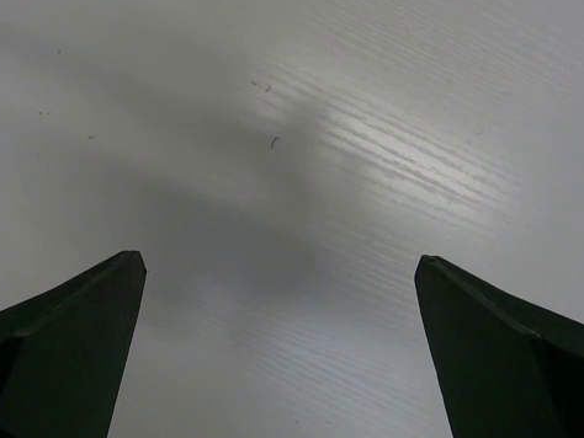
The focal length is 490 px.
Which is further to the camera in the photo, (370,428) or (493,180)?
(370,428)

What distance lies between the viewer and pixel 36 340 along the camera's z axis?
8.6 cm

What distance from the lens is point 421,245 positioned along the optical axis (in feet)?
0.804

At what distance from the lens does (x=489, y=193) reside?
240 millimetres

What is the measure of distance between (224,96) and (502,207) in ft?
0.483

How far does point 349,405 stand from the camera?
0.261 metres

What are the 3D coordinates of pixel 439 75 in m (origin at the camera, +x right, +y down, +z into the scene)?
(0.071, -0.069, 0.230)

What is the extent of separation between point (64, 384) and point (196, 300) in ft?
0.507

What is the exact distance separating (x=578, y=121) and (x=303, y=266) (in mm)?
152

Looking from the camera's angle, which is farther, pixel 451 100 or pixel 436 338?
pixel 451 100

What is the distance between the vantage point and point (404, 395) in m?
0.259

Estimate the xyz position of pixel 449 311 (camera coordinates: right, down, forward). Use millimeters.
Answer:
(39, 23, 121)

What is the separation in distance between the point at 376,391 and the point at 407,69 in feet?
0.544

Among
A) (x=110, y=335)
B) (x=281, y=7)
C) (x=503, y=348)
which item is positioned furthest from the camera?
(x=281, y=7)

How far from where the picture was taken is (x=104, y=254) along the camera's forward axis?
0.813 ft

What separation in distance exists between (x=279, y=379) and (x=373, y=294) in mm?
67

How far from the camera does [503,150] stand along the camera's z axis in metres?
0.236

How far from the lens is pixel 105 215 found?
0.244 meters

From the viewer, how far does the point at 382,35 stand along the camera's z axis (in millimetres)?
227

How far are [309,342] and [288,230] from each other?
0.198ft

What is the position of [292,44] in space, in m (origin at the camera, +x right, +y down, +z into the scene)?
(0.000, -0.084, 0.229)

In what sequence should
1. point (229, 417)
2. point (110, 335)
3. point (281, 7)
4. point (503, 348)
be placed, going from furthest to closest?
point (229, 417) → point (281, 7) → point (110, 335) → point (503, 348)

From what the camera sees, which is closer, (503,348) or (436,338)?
(503,348)
